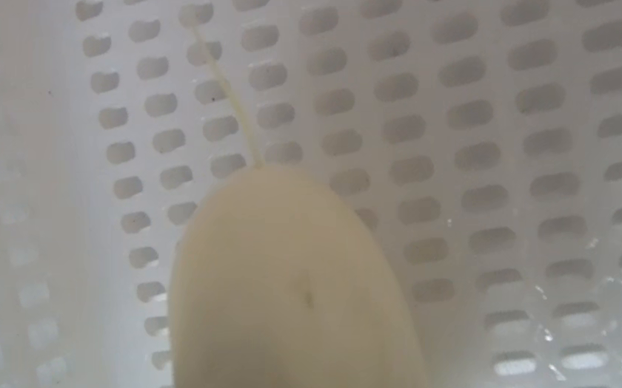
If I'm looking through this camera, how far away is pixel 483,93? 4.5 inches from the camera.
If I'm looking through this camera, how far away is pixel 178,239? 5.7 inches from the camera.
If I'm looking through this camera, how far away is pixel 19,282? 5.5 inches from the camera.
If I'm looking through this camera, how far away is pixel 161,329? 6.0 inches from the camera.
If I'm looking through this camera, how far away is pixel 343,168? 5.0 inches from the camera.
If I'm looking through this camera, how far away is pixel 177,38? 5.4 inches from the camera.
